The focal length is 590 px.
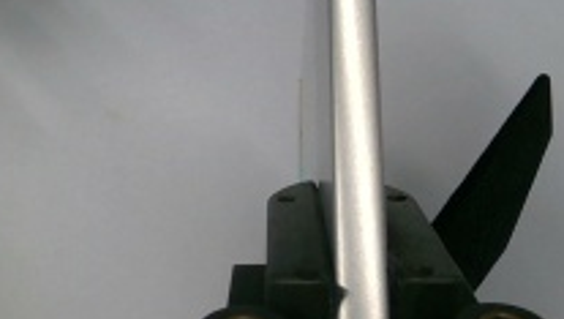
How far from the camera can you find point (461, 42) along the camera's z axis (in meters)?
0.293

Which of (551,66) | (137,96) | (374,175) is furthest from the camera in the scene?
(137,96)

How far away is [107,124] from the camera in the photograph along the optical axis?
1.006 feet

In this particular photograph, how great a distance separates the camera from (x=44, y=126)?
1.022ft

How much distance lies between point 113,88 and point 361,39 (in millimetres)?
250

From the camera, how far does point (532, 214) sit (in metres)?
0.264

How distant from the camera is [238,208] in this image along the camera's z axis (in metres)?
0.284

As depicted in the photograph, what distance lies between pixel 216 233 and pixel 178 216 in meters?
0.021

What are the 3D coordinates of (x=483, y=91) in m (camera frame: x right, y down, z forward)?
(0.096, -0.032, 0.284)

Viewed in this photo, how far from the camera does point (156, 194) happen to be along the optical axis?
292 millimetres

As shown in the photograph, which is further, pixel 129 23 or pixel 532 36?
pixel 129 23

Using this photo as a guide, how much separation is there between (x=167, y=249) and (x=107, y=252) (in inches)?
1.19

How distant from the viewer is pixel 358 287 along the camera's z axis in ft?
0.246

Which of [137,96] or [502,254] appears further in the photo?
[137,96]

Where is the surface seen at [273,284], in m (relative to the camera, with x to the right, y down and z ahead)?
(-0.001, 0.016, 0.076)

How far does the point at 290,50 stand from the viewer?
0.998ft

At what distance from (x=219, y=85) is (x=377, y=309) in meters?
0.241

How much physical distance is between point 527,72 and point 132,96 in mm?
196

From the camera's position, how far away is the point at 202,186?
290 mm

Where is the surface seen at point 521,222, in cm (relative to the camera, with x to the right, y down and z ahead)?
(10.7, 2.8, 26.3)

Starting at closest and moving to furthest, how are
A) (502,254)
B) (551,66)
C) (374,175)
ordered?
(374,175) < (502,254) < (551,66)

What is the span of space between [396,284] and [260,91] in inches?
9.00

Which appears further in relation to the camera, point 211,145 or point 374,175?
point 211,145
